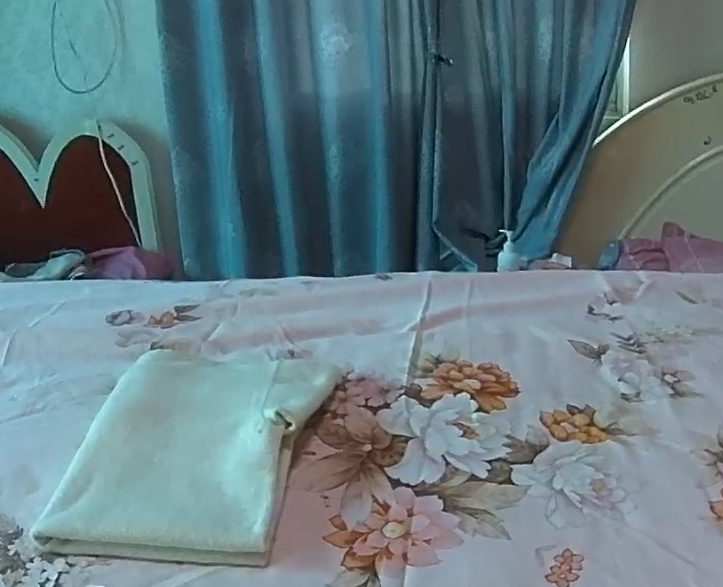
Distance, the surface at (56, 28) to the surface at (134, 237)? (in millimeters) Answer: about 789mm
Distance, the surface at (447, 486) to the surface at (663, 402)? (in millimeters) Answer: about 264mm
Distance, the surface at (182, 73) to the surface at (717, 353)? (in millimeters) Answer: about 1683mm
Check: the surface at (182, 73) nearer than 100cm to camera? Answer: no
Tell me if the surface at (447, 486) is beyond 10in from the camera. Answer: yes
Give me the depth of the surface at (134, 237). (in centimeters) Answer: about 209.7cm
